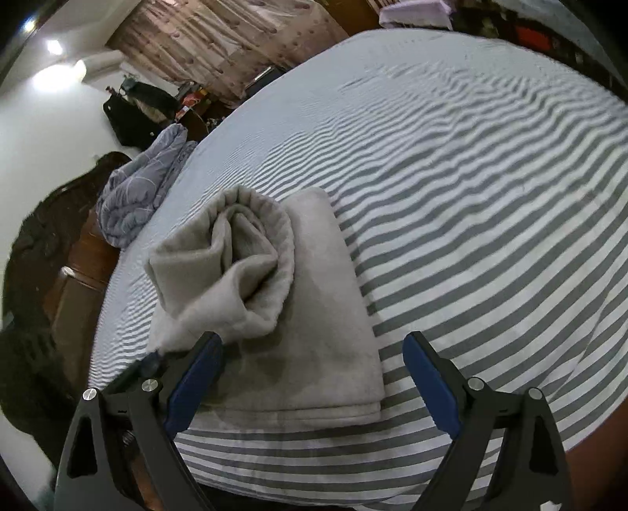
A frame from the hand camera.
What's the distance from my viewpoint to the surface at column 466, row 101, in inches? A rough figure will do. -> Maybe 8 inches.
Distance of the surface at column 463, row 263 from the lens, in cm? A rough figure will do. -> Somewhere near 14 centimetres.
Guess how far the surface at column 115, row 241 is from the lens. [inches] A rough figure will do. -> Somewhere near 40 inches.
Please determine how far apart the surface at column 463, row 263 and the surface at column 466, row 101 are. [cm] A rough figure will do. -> They're about 23 centimetres apart.
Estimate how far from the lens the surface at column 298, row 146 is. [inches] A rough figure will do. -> 14 inches from the camera.
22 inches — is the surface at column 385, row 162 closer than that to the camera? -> yes
